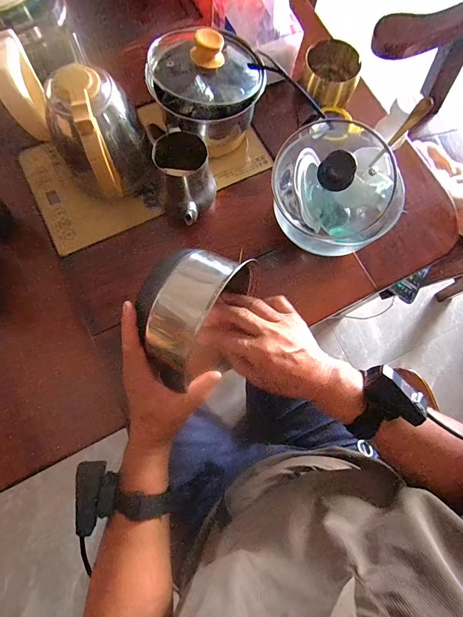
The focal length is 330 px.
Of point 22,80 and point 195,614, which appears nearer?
point 195,614

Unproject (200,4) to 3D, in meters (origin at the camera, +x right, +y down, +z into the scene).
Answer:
(-0.055, -0.538, 0.584)

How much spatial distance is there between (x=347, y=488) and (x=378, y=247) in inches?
13.54

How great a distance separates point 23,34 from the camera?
41.5 centimetres

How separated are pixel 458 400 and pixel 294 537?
100.5cm

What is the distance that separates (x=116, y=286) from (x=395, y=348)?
38.05 inches

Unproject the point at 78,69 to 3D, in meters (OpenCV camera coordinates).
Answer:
(-0.174, -0.272, 0.375)

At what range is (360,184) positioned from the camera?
0.475 metres

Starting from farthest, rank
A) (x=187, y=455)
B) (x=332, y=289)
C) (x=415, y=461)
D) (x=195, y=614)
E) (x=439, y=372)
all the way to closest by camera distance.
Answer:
(x=439, y=372)
(x=187, y=455)
(x=332, y=289)
(x=415, y=461)
(x=195, y=614)

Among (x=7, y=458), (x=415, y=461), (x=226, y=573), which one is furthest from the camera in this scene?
(x=7, y=458)

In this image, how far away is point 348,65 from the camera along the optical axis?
545 mm

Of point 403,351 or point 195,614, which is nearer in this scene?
point 195,614

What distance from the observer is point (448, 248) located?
0.518 m

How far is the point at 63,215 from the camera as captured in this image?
1.637 feet

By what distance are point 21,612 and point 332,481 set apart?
3.431 ft

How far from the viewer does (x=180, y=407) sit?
354 millimetres

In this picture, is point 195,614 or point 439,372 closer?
point 195,614

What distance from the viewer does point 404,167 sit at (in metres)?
0.523

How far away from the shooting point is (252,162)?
1.780 feet

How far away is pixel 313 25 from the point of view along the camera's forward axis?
0.616 metres

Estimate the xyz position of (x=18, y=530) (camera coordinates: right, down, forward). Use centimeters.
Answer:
(-60.1, 62.7, 93.2)

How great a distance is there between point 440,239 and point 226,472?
515mm

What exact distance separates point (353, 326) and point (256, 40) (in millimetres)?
884
